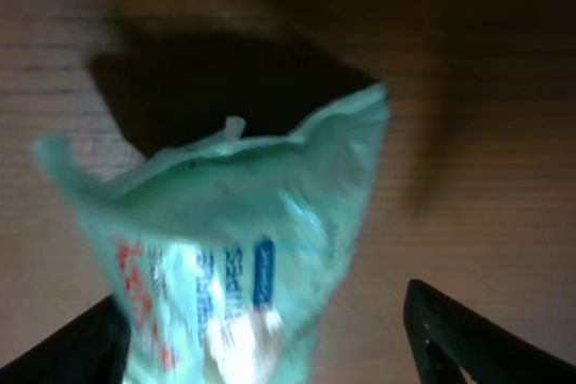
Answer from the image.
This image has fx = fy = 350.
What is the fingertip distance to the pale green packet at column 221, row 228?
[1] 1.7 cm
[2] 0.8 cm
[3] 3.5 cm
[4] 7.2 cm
3

